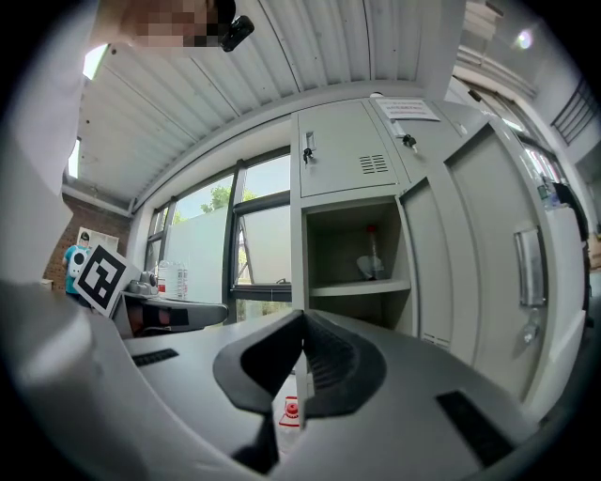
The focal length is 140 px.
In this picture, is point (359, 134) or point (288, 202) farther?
point (288, 202)

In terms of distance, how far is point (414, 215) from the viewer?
269 mm

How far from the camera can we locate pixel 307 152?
1.213 feet

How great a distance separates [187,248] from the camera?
5.345ft

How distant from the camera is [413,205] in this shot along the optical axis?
0.27 m

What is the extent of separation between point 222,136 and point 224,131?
7.3cm

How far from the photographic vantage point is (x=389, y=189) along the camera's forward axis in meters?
0.31

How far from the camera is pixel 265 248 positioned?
4.285 feet

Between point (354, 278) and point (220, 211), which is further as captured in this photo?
point (220, 211)

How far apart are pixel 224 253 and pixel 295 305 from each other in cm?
119.2

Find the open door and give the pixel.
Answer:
(498, 253)

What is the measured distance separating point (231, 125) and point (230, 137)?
0.455ft

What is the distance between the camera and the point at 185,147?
1.46m

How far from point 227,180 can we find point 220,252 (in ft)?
3.06

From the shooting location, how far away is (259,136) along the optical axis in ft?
4.14

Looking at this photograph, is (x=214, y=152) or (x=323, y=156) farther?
(x=214, y=152)

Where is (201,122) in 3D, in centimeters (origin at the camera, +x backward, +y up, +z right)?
(-118.2, 140.5, -121.0)

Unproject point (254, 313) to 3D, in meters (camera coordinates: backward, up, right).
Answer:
(-1.215, -0.691, -0.461)
